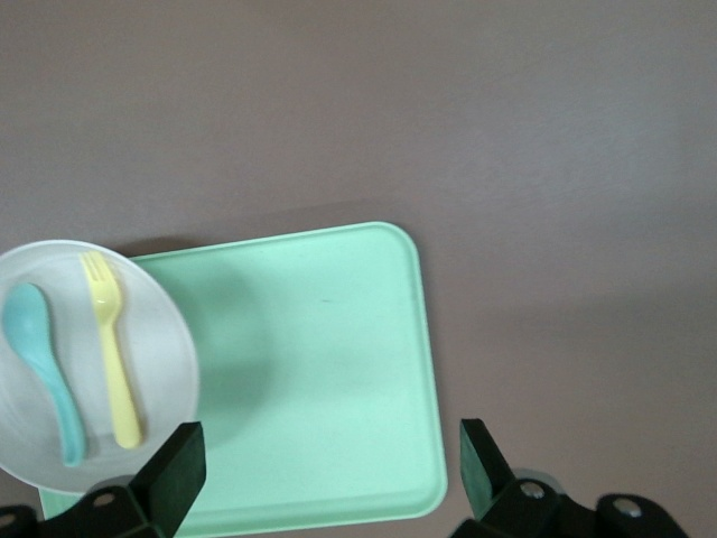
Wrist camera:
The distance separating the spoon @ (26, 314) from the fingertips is 35.1 centimetres.
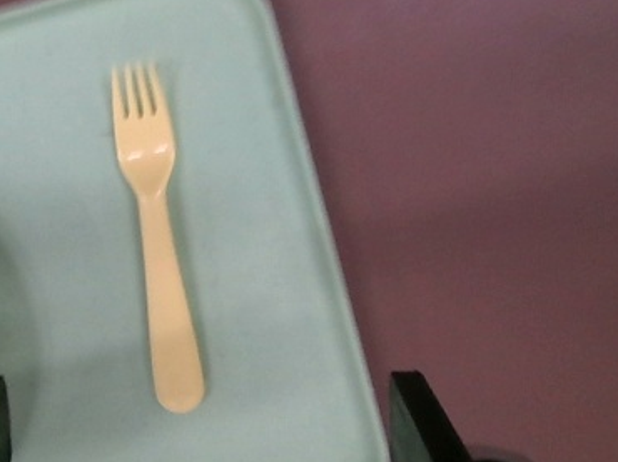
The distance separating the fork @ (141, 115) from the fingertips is 14.0 centimetres.
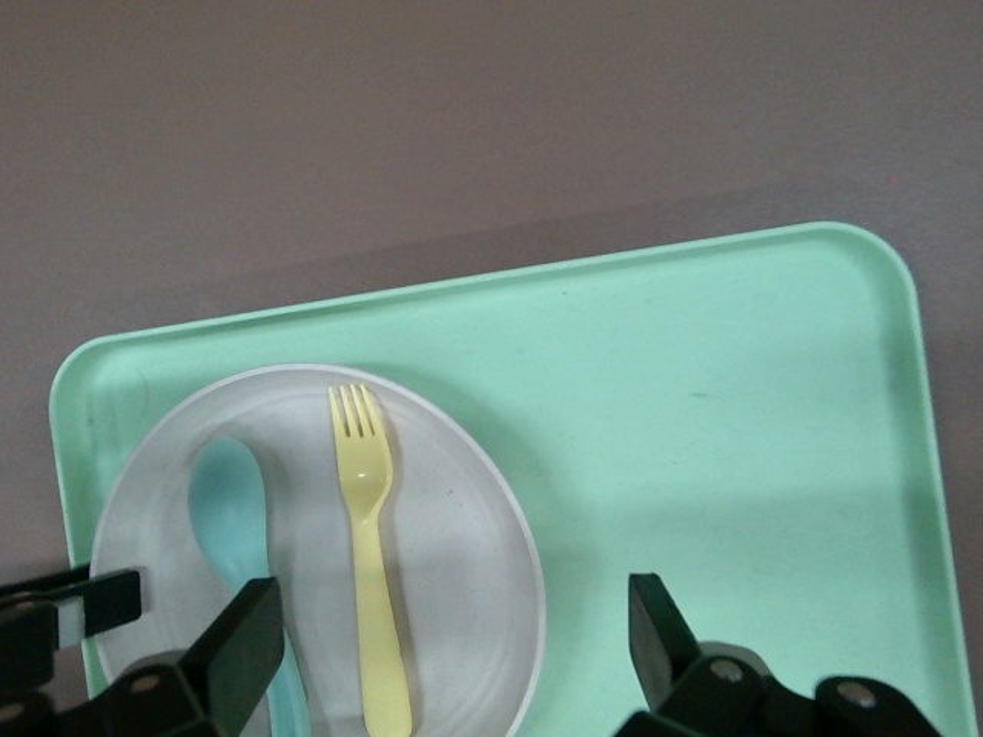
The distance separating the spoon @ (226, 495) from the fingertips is 14.1 centimetres.
